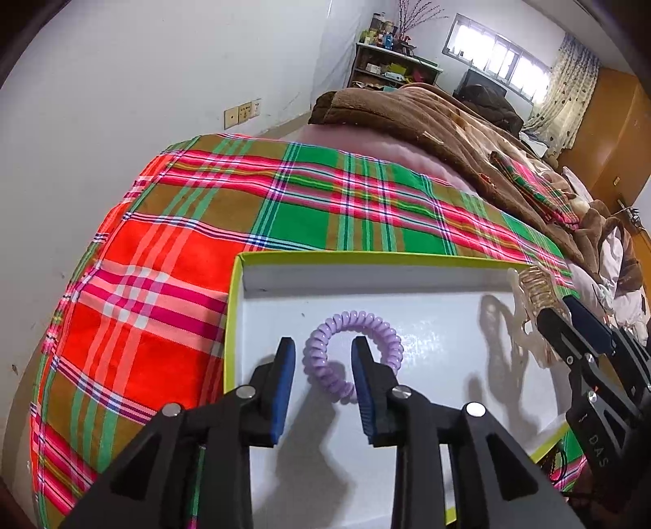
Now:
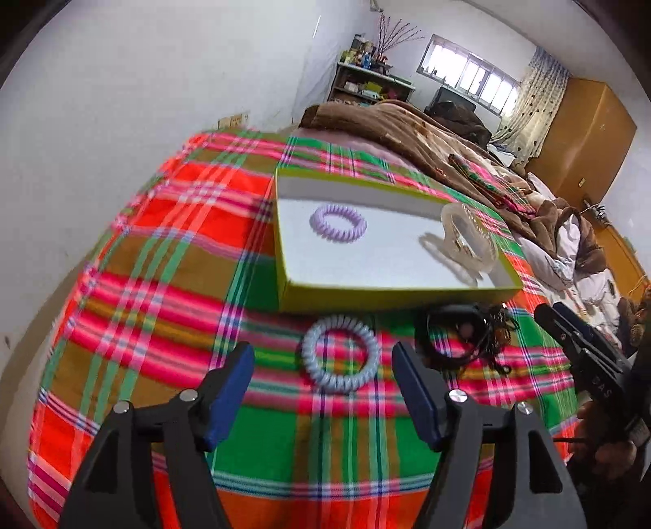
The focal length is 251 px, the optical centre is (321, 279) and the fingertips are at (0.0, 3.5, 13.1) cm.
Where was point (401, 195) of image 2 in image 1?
[463, 269]
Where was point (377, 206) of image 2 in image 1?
[430, 290]
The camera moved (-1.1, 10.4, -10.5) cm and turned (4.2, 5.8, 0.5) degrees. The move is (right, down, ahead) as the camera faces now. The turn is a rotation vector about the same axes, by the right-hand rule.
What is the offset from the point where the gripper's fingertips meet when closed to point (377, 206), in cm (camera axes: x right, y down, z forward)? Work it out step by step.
Match in image 1: (430, 290)
Lens distortion: small
With the camera's turn undone = (430, 290) rotated by (-4.2, -5.8, -0.5) degrees = (402, 307)
Disparity in y = 307 - 206 = 101 px
Pixels from centre = 307 - 279 = 28 px
Depth = (focal length * move down - pixels from centre * move ahead) / disparity = (251 * 10.4 - 28 * (-10.5)) / 101 = (2610.4 - (-294)) / 101 = 2904.4 / 101 = 28.8 cm
Right of the camera ~ 6.8 cm
Down from the camera ~ -8.8 cm
From the fingertips = (right, down, depth) - fingertips = (6.8, -8.8, 28.8) - (0.0, 3.5, 13.1) = (6.8, -12.3, 15.7) cm
Would the fingertips close on that exact spot? no
